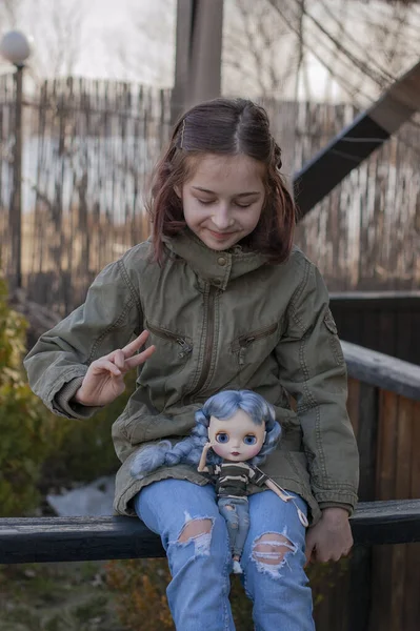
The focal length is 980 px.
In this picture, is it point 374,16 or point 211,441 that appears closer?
point 211,441

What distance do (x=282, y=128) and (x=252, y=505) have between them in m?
3.94

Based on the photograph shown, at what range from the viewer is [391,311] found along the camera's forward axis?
534 centimetres

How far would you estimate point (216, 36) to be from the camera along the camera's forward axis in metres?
4.20

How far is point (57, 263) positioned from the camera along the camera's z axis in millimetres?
7562

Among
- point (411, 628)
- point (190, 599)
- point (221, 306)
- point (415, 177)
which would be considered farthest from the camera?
point (415, 177)

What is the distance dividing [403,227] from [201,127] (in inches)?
226

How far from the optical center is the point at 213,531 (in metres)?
1.91

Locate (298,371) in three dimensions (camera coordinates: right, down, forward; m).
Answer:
(0.20, 0.13, 2.24)

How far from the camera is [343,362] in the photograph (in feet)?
7.42

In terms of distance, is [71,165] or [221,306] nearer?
[221,306]

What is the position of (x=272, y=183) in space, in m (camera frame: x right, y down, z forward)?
(0.14, -0.29, 2.19)

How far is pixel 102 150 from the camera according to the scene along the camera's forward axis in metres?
7.36

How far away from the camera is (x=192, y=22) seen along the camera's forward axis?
4238 millimetres

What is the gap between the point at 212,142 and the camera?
6.83 feet

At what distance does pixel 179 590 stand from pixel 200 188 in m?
0.82

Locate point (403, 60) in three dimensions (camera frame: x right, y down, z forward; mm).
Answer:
(672, -885, 3406)

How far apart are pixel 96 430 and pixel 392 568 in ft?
7.16

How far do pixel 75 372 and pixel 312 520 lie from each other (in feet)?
1.97

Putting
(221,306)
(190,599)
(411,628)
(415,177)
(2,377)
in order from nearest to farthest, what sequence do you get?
(190,599), (221,306), (411,628), (2,377), (415,177)

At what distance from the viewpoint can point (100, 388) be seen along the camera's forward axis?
1.99 m

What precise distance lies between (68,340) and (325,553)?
72 centimetres

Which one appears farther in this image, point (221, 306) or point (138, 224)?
point (138, 224)
